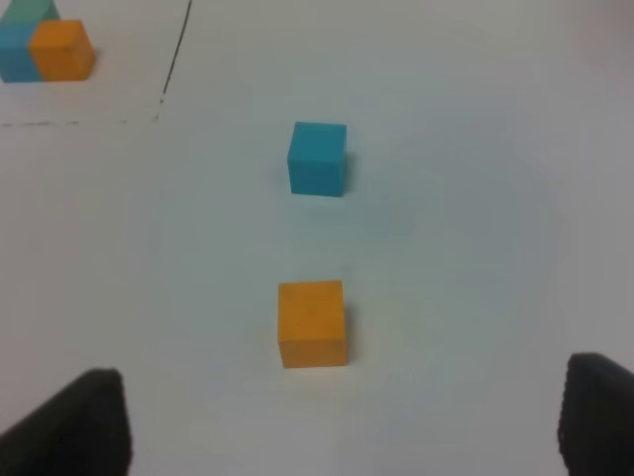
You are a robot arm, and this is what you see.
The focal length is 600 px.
Looking at the fingertips, which is closer: the orange block seen at (x=311, y=319) or the blue cube seen at (x=318, y=144)?
The orange block.

